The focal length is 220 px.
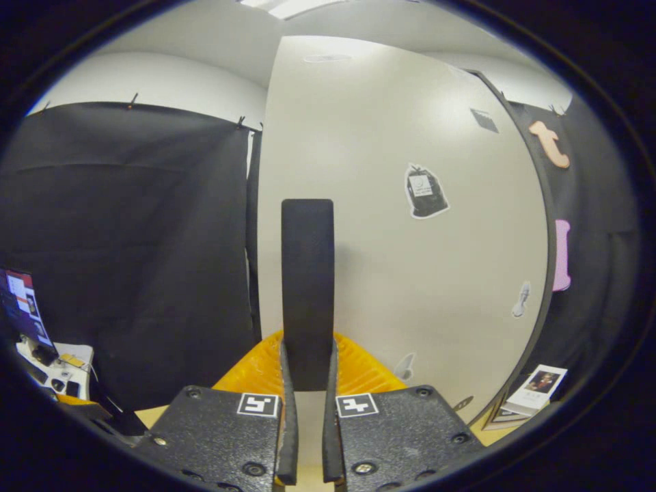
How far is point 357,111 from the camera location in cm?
15.2

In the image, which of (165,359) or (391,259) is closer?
(391,259)

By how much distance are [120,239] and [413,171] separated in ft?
2.303

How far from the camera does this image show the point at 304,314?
0.391 ft

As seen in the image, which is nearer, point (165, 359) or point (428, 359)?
point (428, 359)

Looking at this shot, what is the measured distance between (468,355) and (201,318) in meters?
0.757

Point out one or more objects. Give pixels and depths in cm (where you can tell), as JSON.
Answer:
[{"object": "handle", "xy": [307, 273], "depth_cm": 12.0}, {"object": "booklet", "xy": [535, 389]}]

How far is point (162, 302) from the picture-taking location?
51.3 cm

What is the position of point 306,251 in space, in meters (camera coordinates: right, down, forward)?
(-0.012, 0.003, 0.121)

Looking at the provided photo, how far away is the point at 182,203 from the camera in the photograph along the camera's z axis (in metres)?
0.592

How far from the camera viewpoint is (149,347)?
0.443m

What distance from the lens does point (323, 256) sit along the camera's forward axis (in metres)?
0.121

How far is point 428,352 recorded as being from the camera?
0.123 meters

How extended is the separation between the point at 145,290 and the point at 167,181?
0.400m

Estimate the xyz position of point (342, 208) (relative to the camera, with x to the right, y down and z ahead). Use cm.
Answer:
(1.0, -3.0, 14.9)

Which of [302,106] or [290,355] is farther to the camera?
[302,106]

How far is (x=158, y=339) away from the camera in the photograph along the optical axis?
18.80 inches

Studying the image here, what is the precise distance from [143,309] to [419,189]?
740 mm
